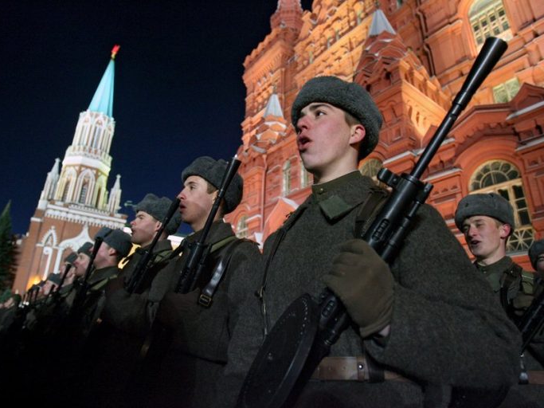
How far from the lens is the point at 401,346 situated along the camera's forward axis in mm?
1051

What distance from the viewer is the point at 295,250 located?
1.67 metres

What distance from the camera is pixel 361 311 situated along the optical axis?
1069mm

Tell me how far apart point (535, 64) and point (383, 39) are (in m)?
5.30

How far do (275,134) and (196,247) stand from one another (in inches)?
653

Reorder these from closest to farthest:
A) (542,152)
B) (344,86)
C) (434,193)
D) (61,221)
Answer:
(344,86)
(542,152)
(434,193)
(61,221)

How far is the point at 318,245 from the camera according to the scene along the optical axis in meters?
1.57

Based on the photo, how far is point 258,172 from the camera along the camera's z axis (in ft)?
57.7

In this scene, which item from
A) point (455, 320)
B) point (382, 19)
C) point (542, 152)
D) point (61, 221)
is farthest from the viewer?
point (61, 221)

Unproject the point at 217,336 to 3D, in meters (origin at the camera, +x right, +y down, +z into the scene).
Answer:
(-0.39, 0.94, 2.35)

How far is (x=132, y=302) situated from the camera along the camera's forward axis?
316cm

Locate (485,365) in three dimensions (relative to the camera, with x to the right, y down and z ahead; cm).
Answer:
(67, 51, 103)

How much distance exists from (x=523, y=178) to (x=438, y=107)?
5244mm

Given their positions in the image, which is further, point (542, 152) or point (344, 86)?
point (542, 152)

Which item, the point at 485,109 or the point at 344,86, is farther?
the point at 485,109

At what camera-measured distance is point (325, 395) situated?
46.7 inches

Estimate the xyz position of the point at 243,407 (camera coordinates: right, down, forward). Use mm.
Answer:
(-104, 739, 1203)

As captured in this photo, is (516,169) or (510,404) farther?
(516,169)

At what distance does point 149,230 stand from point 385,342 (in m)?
4.48

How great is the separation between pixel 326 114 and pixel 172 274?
217 centimetres

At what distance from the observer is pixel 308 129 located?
73.7 inches

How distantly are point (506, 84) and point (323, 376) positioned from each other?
14439mm

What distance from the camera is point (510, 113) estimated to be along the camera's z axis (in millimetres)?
8866
